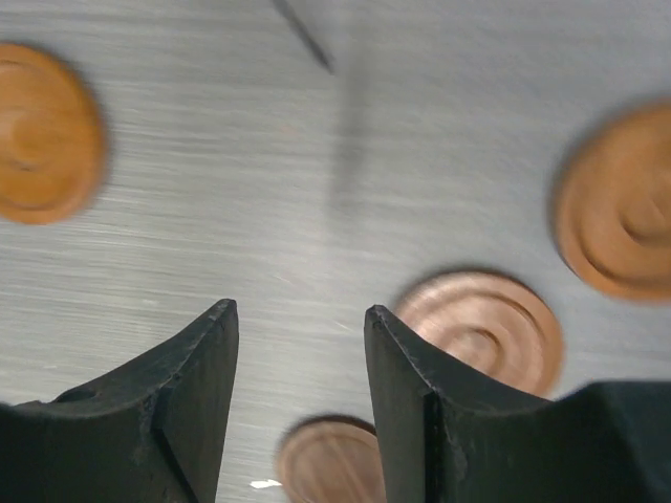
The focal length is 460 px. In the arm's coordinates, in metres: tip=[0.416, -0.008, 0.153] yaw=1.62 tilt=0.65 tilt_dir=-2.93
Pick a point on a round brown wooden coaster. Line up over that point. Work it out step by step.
Round brown wooden coaster: at (22, 131)
Where the gripper would land: (329, 235)
Error right in the image ≈ -0.191 m
Error up in the image ≈ 0.063 m
Image right, in the arm's axes = (cos(yaw), sin(yaw)) = (cos(1.62), sin(1.62)) = (-0.049, 0.999)
Image up, in the arm's axes = (-sin(yaw), cos(yaw)) = (-0.999, -0.049)
Move = error right · image right + error up · image up = -0.191 · (-0.049, 0.999) + 0.063 · (-0.999, -0.049) = (-0.054, -0.194) m
Target = tip + move = (0.416, -0.008) + (-0.054, -0.194) = (0.362, -0.202) m
Length of the move = √((-0.054)² + (-0.194)²) = 0.201 m
Lined up before moving (within 0.02 m)? 0.201 ≥ 0.02, so no
